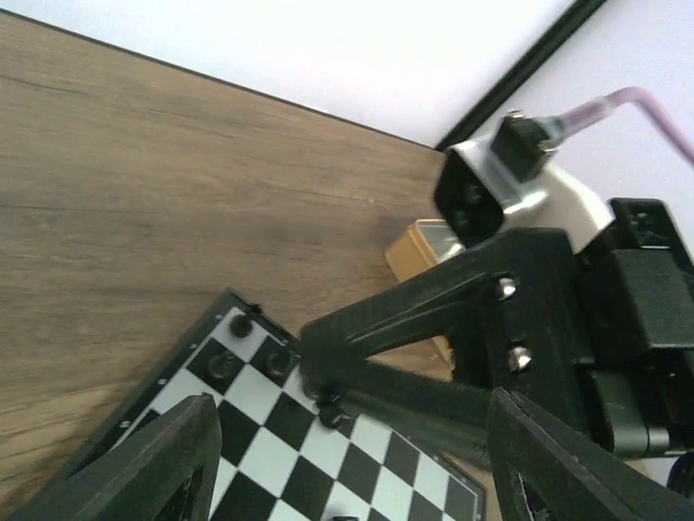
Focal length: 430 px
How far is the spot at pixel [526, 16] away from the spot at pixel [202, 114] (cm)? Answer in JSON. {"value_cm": 55.9}
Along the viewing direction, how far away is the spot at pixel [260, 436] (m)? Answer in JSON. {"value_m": 0.275}
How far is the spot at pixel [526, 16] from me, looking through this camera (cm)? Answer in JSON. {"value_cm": 69.0}
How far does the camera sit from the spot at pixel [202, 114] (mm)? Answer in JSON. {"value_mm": 466}
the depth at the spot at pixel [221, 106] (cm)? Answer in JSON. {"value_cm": 49.8}
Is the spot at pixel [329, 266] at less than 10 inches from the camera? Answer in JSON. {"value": false}
